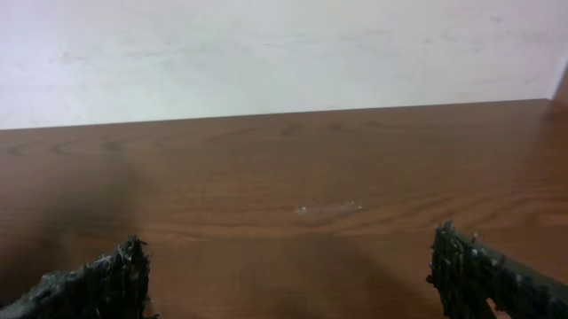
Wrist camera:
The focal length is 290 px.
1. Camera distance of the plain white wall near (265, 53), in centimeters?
It's roughly 55.0 centimeters from the lens.
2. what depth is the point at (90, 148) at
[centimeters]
I'd estimate 53.1 centimeters.
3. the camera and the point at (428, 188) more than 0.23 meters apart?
yes
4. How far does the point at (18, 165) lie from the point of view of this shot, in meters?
Close to 0.493 meters.
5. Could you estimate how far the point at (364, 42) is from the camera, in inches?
Estimated at 21.3 inches.
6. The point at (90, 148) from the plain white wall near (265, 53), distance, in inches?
~14.6 inches
